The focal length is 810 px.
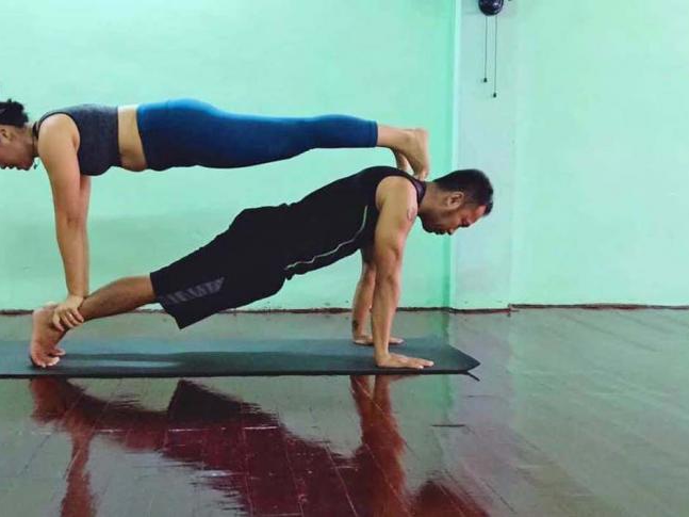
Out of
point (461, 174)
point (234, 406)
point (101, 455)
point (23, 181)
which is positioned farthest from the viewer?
point (23, 181)

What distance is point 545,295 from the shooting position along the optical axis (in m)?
4.62

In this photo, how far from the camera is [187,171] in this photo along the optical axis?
422 cm

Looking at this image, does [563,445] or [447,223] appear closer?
[563,445]

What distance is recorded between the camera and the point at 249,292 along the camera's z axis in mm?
2699

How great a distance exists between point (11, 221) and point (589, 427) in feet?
10.2

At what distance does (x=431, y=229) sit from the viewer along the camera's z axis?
2929 millimetres

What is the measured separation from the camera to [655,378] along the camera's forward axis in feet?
9.11

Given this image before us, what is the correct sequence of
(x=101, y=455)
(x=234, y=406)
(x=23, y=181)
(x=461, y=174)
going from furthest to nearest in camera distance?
(x=23, y=181) → (x=461, y=174) → (x=234, y=406) → (x=101, y=455)

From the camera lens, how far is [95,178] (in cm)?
409

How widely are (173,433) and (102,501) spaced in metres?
0.49

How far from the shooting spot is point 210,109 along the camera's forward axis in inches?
110

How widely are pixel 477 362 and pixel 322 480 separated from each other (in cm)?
137

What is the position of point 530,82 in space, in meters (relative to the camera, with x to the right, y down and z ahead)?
(1.01, -0.96, 4.52)

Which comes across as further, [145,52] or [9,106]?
[145,52]

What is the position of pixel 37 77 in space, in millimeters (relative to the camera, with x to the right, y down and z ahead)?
(-1581, -935, 4065)

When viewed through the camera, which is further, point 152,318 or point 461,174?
point 152,318

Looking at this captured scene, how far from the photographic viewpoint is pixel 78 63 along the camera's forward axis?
4.09 metres

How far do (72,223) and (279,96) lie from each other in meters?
1.85

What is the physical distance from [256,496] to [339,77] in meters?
3.15

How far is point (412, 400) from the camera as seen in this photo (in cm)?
238

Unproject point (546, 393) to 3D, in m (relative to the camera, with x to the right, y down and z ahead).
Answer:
(0.61, 0.41, 2.51)

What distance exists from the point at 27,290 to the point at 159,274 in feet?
5.93
